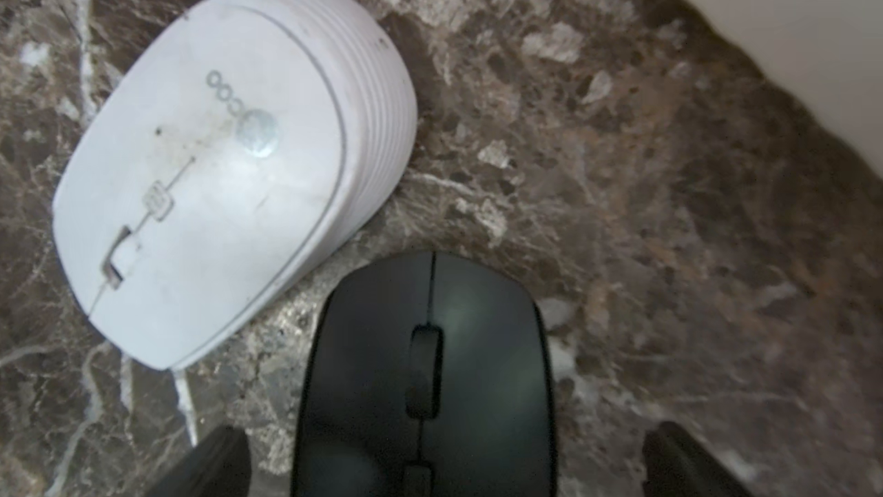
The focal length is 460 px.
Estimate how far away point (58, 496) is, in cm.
13.1
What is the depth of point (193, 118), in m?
0.097
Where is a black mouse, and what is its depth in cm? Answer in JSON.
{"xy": [423, 461], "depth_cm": 9.5}
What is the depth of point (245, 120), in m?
0.096
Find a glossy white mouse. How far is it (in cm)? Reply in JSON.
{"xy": [244, 151], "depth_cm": 9.6}
